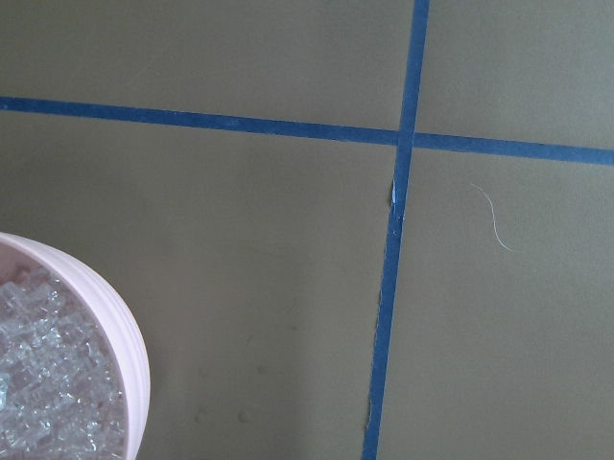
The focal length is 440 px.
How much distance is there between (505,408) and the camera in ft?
1.01

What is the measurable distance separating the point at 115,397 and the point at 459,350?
0.23 m

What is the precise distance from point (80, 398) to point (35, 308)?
6.4cm

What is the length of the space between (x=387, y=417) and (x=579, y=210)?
0.637 feet

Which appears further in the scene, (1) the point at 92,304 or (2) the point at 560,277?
(2) the point at 560,277

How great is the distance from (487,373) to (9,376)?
0.31 meters

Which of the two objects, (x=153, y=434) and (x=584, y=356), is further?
(x=153, y=434)

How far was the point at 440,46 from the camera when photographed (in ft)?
0.99

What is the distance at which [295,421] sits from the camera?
0.32 meters

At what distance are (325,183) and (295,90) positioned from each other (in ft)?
0.22

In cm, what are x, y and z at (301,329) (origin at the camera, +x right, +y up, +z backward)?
(-0.5, -7.1, -31.4)

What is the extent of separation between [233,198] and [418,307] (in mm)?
150

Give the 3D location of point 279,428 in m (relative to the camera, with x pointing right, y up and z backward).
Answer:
(-0.020, -0.144, -0.318)

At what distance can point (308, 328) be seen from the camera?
0.31 metres

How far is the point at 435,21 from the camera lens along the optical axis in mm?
300

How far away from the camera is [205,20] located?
31.1 centimetres

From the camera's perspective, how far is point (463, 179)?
0.30 meters

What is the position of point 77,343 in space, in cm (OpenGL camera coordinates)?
(-14.9, -7.4, -28.6)

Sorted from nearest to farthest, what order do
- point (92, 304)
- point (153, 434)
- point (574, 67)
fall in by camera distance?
1. point (92, 304)
2. point (574, 67)
3. point (153, 434)

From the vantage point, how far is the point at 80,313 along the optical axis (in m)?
0.29

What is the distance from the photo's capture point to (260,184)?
0.31 metres

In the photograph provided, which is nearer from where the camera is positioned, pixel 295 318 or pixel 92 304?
pixel 92 304

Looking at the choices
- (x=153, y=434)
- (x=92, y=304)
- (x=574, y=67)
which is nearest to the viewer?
(x=92, y=304)
